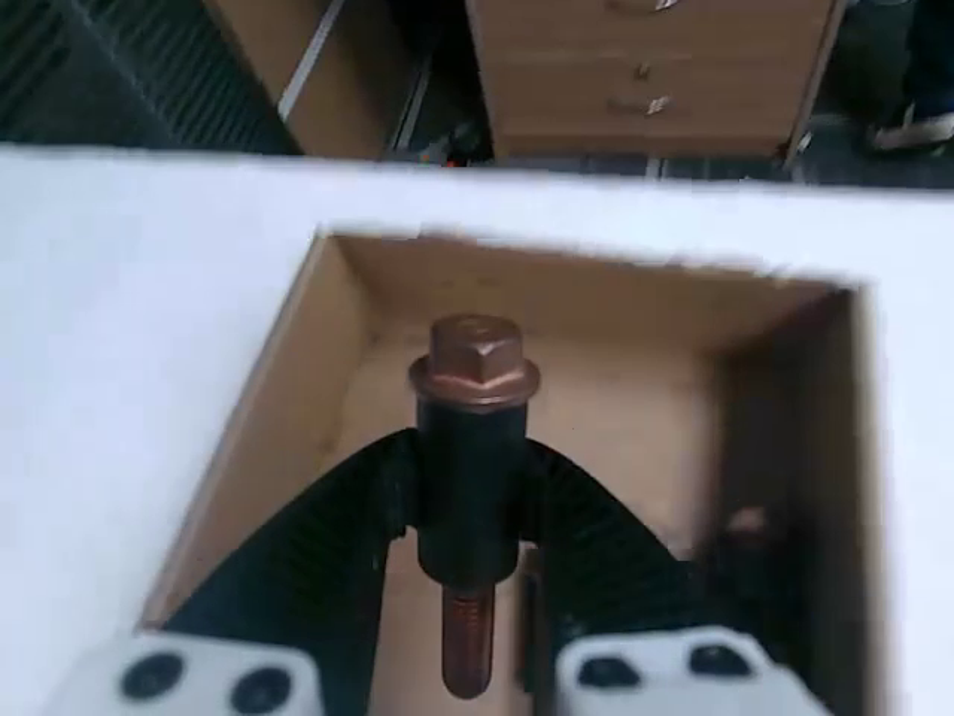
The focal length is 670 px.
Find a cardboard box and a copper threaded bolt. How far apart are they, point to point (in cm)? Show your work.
Cardboard box: pixel (707, 388), depth ≈ 22.0 cm
Copper threaded bolt: pixel (468, 610), depth ≈ 13.7 cm
Gap in the image plane ≈ 8.6 cm
Depth gap = 22.0 − 13.7 = 8.3 cm
Straight-line distance = √(gap in the image plane² + depth gap²) = √(8.6² + 8.3²) = 12.0 cm
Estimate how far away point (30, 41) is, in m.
0.738
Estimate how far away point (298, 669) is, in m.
0.074
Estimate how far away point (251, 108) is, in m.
1.008
